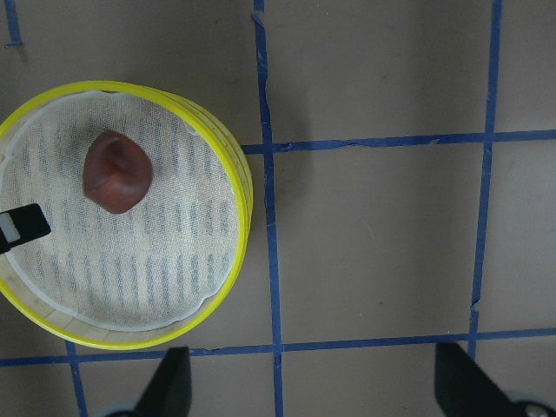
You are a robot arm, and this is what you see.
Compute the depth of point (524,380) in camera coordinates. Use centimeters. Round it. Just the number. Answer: 50
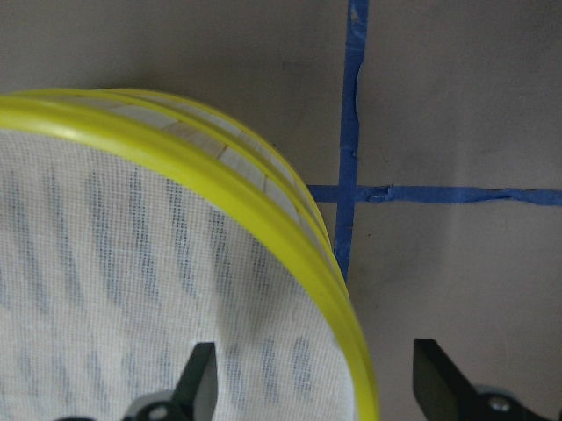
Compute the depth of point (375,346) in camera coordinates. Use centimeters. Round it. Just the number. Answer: 26
